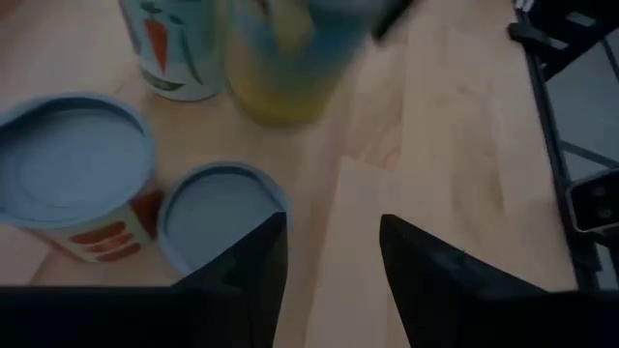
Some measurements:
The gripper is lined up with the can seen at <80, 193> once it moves 4.2 inches to the left and 0.2 inches up.
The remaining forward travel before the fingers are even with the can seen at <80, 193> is 0.8 inches.
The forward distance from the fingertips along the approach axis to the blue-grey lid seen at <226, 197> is 2.3 inches.
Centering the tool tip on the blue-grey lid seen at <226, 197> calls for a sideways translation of 2.2 inches to the left.
